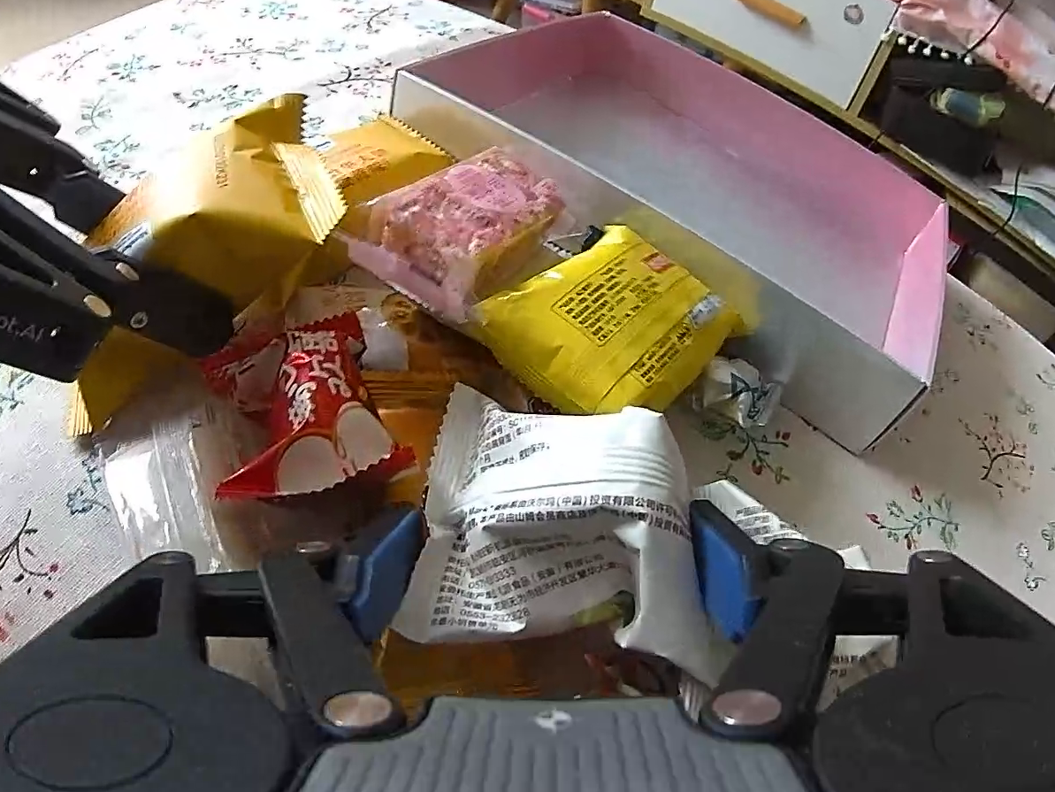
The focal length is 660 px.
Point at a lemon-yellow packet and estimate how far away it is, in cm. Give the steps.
Pixel: (610, 329)
Opposite edges: (544, 271), (679, 393)
Size in pixels = √((679 - 544)² + (393 - 271)²) = 182 px
True size ≈ 5.3 cm
Depth = focal length × true size / size in pixels = 660 × 5.3 / 182 = 19.2 cm
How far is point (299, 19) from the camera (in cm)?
39.4
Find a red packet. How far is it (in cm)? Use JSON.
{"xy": [318, 418], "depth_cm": 15.3}
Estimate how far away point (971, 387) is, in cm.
29.6
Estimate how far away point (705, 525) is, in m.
0.113
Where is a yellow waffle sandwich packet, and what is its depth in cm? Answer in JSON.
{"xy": [230, 214], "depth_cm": 15.1}
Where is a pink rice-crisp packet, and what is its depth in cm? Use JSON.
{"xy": [469, 223], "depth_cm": 19.2}
